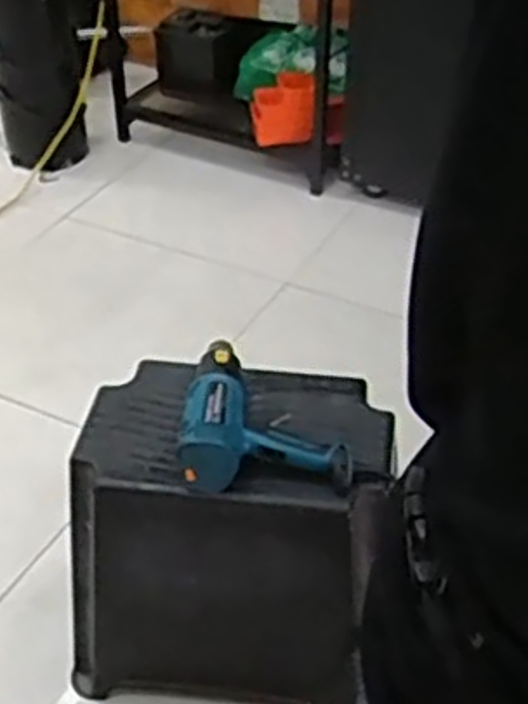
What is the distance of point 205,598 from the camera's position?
4.177ft

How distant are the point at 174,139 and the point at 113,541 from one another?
1523 mm

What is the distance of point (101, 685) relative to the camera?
1.378 meters

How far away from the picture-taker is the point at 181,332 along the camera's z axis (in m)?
2.086

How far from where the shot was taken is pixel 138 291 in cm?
218.8

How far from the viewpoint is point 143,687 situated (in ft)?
4.498

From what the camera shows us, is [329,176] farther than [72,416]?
Yes

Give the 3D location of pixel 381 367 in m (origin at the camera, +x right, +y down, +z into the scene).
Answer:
(0.221, 0.030, 1.894)

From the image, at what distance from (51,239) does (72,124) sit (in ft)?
1.063

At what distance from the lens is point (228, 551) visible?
1.233m

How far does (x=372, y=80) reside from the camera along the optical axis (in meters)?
2.380

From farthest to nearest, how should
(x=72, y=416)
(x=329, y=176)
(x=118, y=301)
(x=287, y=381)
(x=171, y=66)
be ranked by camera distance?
1. (x=171, y=66)
2. (x=329, y=176)
3. (x=118, y=301)
4. (x=72, y=416)
5. (x=287, y=381)

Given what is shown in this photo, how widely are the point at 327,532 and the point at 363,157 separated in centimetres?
138.5

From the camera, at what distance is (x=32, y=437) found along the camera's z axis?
6.066 feet

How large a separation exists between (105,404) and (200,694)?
43.0 centimetres

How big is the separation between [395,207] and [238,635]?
4.171 feet

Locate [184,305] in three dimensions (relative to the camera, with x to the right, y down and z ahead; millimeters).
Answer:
(-168, -99, 2147)

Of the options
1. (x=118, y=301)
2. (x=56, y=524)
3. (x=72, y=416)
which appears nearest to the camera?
(x=56, y=524)

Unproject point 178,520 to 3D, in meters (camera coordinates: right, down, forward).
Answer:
(-0.105, 0.205, 1.211)

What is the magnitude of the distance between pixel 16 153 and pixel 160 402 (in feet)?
4.818

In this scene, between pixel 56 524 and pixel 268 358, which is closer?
pixel 56 524

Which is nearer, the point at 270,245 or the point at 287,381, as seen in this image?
the point at 287,381

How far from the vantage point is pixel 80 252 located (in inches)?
90.54
